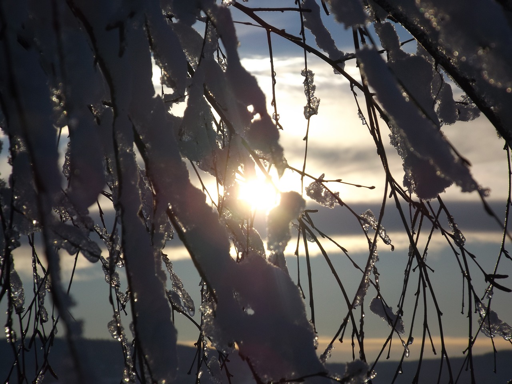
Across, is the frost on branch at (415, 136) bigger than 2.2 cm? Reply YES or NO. YES
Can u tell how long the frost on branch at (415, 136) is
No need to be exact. ~18 cm
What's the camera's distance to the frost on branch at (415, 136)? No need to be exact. ~51 cm
